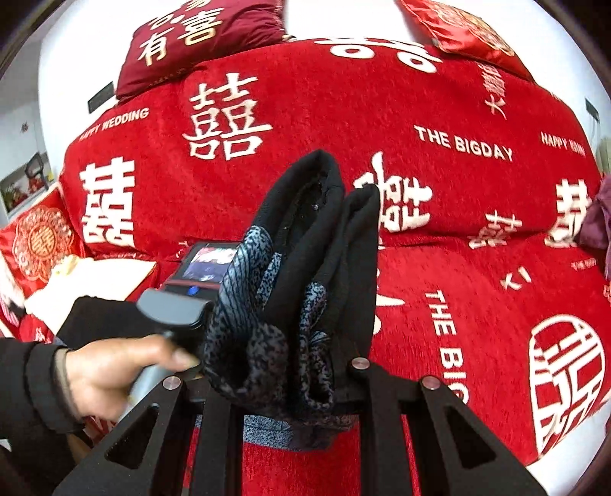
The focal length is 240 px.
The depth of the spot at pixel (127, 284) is 49 cm.
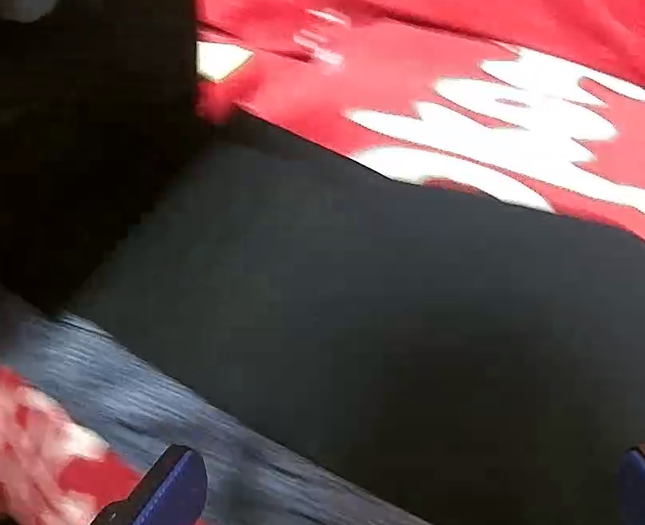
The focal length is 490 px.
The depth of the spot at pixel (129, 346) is 20 cm.
